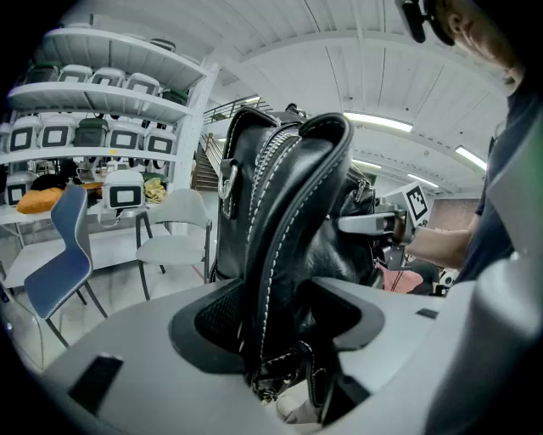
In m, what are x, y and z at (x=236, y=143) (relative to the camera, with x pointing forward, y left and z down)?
(0.103, 0.033, -0.066)

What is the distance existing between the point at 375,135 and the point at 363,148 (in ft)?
3.444

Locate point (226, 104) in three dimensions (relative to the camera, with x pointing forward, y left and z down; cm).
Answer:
(427.3, 199.4, -485.8)

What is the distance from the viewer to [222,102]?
4.428 m

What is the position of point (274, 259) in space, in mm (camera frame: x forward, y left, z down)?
(79, -1, 27)

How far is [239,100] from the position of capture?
13.122 ft

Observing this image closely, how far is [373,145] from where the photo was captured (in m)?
3.170

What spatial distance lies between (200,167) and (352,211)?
5.237 metres

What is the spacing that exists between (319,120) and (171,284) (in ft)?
4.687

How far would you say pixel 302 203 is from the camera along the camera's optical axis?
0.076m

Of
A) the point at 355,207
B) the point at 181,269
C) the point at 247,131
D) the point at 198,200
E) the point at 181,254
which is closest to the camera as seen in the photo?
the point at 247,131

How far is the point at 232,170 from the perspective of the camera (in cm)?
10.0

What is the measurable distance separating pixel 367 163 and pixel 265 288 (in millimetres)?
5622

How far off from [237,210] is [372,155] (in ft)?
18.580

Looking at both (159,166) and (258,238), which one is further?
(159,166)

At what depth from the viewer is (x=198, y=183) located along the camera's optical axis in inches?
151.78

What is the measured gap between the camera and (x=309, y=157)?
0.261ft

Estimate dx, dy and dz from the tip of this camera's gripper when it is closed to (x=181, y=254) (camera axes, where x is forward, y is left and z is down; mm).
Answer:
(590, 599, 189)

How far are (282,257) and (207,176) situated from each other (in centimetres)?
516.3

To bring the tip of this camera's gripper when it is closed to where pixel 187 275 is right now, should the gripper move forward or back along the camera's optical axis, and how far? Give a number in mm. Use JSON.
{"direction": "forward", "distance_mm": 938}

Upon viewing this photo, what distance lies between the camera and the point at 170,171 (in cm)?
126.2

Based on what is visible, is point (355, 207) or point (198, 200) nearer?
point (355, 207)

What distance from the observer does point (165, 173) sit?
1264mm

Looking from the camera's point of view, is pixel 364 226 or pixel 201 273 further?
pixel 201 273

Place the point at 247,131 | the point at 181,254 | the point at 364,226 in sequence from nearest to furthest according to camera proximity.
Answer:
the point at 247,131 < the point at 364,226 < the point at 181,254

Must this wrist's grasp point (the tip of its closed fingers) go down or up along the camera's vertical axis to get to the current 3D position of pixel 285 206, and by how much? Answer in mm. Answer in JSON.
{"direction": "up", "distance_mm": 60}

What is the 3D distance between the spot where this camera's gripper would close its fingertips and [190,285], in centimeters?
129.0
